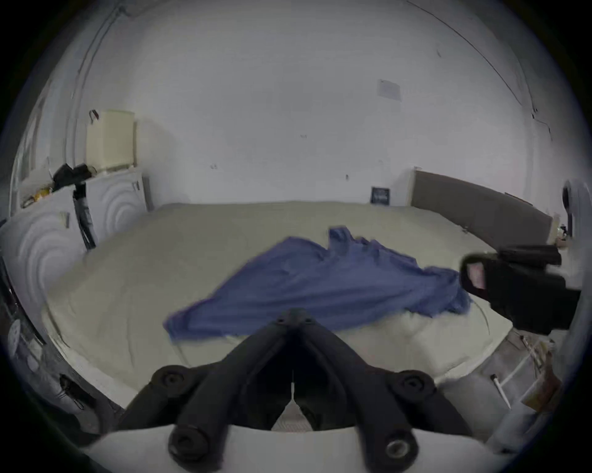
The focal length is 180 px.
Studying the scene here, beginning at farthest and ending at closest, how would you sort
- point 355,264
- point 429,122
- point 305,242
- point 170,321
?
point 429,122
point 305,242
point 355,264
point 170,321

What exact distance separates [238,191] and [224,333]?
1.101 metres

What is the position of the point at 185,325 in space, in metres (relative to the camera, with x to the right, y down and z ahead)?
(-0.205, 0.164, 0.254)

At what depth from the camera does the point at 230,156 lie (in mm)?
1089

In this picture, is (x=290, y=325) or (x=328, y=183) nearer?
(x=290, y=325)

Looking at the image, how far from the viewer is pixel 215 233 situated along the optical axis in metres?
0.631

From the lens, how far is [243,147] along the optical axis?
1.073 m

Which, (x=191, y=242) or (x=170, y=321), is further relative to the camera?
(x=191, y=242)

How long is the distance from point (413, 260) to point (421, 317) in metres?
0.233

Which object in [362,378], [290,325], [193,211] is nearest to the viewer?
[362,378]

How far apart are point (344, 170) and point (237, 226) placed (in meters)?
0.894

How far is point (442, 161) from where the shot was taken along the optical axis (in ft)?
3.909

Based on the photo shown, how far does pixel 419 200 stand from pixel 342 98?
0.953 m

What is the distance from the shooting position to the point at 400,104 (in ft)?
3.231

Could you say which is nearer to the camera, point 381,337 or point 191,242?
point 381,337

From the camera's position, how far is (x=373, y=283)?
15.02 inches

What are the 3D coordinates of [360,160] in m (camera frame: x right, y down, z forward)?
(0.482, -0.577, 1.173)

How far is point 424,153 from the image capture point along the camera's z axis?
1.161 metres

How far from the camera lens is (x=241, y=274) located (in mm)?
399

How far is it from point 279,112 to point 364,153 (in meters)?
0.681

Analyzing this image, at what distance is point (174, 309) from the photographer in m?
0.284

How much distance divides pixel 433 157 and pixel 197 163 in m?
1.993

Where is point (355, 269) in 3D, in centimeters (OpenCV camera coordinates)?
(15.1, 8.3, 43.1)
